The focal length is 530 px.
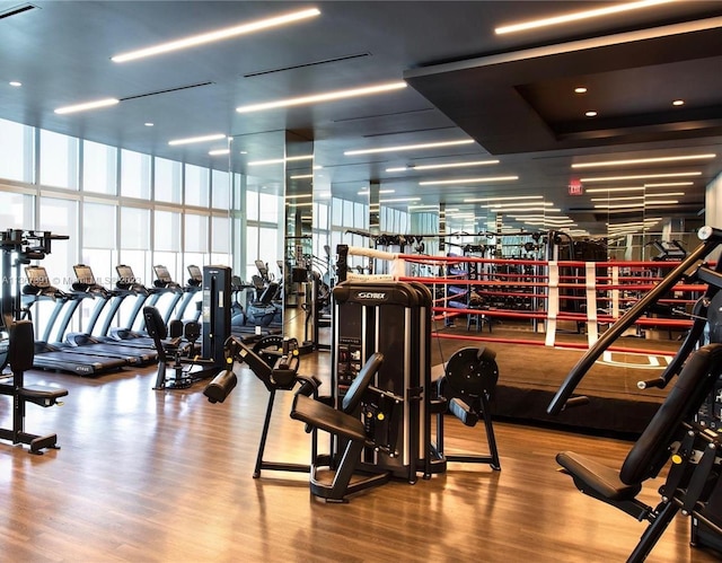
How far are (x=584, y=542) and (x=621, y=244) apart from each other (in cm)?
1028

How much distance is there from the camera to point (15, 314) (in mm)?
5258

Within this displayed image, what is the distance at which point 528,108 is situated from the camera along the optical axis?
6395 mm

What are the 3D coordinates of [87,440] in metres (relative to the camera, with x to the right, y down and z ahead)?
(-2.09, 1.22, 4.06)

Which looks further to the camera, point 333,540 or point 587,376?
point 587,376

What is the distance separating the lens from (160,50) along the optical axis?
17.4 ft

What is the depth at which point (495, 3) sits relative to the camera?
4.18 m

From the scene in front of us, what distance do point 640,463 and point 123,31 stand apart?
5.27 meters

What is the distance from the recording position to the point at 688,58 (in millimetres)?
4746

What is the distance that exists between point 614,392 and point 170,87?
587 cm

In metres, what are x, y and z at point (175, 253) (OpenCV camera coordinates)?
(-3.96, -0.60, 11.34)

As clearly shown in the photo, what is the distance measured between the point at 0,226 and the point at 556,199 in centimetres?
1189

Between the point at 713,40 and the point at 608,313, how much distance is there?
5117 millimetres

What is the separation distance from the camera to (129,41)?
511cm

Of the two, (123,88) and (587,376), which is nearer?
(587,376)

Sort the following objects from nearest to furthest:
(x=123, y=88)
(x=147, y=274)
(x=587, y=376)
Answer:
1. (x=587, y=376)
2. (x=123, y=88)
3. (x=147, y=274)

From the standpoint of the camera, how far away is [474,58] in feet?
17.1

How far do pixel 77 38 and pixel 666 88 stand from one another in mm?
6559

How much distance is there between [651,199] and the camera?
11.5 m

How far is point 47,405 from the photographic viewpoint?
3.82 meters

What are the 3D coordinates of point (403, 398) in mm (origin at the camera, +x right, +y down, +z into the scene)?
(254, 705, 3188)

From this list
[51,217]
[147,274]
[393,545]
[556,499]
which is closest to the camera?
[393,545]

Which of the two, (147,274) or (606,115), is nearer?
(606,115)
